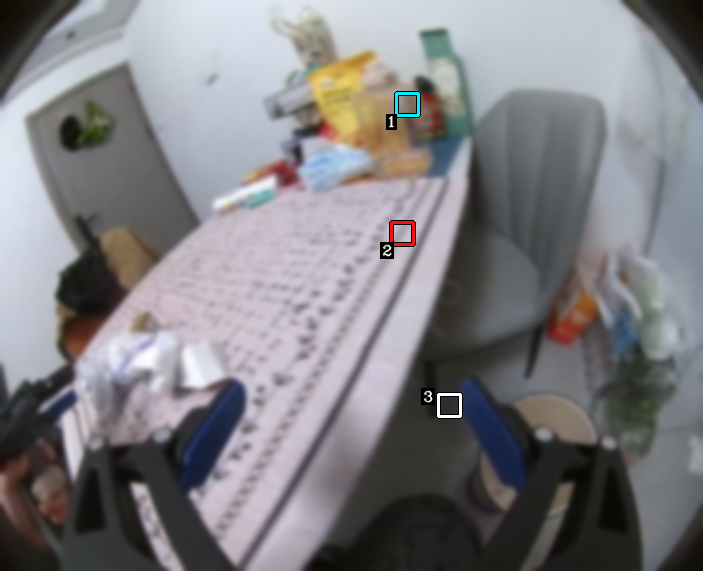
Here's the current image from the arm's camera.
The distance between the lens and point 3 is 0.846 metres.
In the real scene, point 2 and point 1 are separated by 0.262 metres, point to point.
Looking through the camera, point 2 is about 0.313 metres away.
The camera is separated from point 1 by 0.364 metres.
